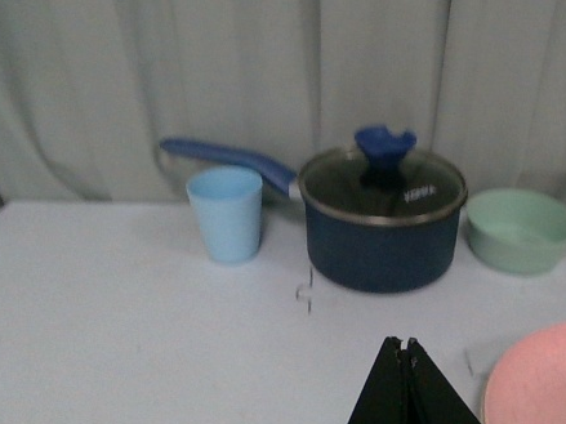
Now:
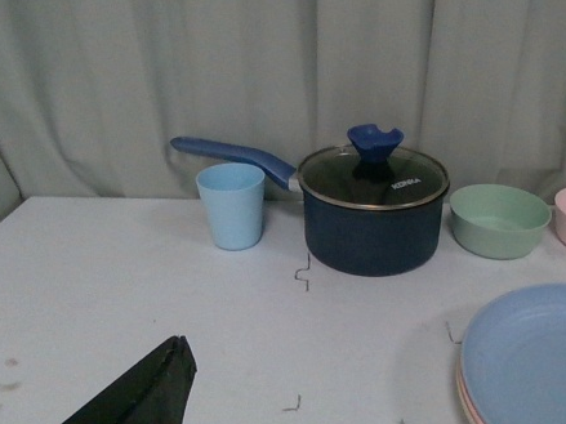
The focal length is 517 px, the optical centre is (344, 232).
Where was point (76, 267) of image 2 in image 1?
[55, 283]
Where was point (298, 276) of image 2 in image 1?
[299, 294]
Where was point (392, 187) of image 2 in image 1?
[404, 196]
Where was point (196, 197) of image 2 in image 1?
[188, 204]
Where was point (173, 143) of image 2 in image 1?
[162, 145]
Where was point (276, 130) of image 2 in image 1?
[275, 131]
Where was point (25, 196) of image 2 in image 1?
[3, 199]
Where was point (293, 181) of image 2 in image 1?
[293, 188]
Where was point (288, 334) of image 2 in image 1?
[287, 365]
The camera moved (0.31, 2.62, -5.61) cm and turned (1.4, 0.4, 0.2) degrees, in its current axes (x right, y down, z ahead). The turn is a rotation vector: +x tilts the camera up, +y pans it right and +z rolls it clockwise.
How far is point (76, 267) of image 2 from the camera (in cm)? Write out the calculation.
In image 1: (55, 283)
Lens distortion: small
With the camera's turn undone = (55, 283) rotated by (-1.4, -0.4, -0.2) degrees = (50, 297)
Shift in y = 297 - 267 = 30 px
Pixels from centre = 297 - 232 = 65 px
Depth = (focal length × move down - pixels from centre × move ahead) / shift = (517 × 2.62 - 65 × (-5.61)) / 30 = (1354.54 - (-364.65)) / 30 = 1719.19 / 30 = 57.3 cm
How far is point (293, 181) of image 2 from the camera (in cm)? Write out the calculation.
In image 1: (293, 188)
Lens distortion: small
With the camera's turn undone = (293, 188) rotated by (-1.4, -0.4, -0.2) degrees = (289, 201)
Shift in y = 201 - 181 = 20 px
Pixels from centre = 201 - 232 = -31 px
Depth = (focal length × move down - pixels from centre × move ahead) / shift = (517 × 2.62 - (-31) × (-5.61)) / 20 = (1354.54 - 173.91) / 20 = 1180.63 / 20 = 59.0 cm
